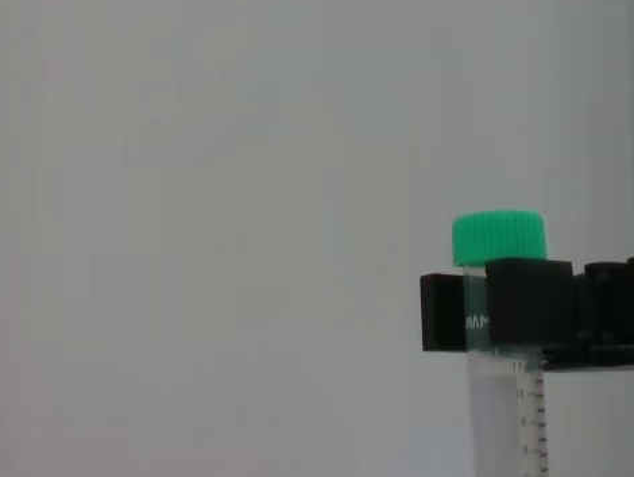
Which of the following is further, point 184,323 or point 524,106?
point 524,106

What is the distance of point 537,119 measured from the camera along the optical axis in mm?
611

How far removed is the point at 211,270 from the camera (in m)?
0.43

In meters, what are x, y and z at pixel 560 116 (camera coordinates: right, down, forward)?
(0.185, -0.093, 0.630)

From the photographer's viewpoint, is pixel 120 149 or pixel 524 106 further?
pixel 524 106

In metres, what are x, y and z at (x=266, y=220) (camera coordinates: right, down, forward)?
(-0.028, -0.010, 0.453)

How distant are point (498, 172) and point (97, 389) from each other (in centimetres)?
32.1

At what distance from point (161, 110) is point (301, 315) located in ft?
0.45

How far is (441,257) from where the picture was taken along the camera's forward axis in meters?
0.54

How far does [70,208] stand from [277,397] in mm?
152

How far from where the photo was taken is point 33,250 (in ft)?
1.23

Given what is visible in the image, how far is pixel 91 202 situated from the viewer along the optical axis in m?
0.39

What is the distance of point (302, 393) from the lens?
462 millimetres

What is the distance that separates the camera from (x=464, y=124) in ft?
1.84

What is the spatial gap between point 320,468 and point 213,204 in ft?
0.53

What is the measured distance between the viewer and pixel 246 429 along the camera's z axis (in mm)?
437
